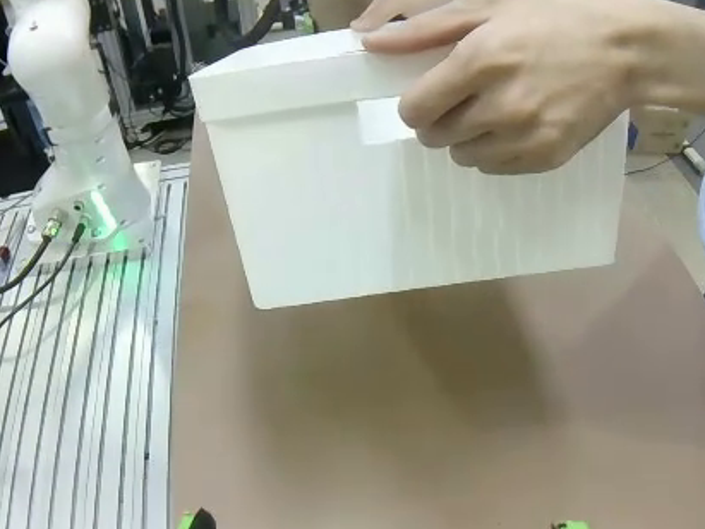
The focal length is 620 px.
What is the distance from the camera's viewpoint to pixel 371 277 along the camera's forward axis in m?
0.420

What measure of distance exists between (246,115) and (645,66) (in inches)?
8.76

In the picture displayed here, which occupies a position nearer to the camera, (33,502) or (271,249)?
(271,249)

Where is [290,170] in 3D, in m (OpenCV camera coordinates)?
(-0.038, -0.058, 0.374)

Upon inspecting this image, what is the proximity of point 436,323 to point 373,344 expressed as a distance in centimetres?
7.1

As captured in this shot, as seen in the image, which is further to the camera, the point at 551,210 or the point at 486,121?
the point at 551,210

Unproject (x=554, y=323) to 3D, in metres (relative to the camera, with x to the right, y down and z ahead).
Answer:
(0.214, 0.060, 0.624)

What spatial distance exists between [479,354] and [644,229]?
31.3cm

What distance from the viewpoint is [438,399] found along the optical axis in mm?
565

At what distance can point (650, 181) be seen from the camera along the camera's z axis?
225.8 cm

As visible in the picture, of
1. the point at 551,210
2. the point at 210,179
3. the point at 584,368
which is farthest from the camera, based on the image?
the point at 210,179

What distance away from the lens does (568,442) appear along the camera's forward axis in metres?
0.523

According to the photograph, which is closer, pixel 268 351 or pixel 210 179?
pixel 268 351

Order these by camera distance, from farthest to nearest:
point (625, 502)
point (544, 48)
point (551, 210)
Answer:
point (625, 502) → point (551, 210) → point (544, 48)

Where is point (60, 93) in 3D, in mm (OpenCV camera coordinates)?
(-399, -245, 765)

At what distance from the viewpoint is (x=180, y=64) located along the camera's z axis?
8.001 ft

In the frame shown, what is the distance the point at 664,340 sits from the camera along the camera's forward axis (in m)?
0.602

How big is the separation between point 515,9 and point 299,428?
0.406 m

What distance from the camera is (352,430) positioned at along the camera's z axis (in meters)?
0.545

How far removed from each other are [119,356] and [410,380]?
42.8 cm

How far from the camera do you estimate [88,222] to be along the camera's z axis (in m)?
0.925

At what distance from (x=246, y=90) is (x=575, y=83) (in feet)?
0.591

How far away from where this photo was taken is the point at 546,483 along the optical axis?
19.54 inches
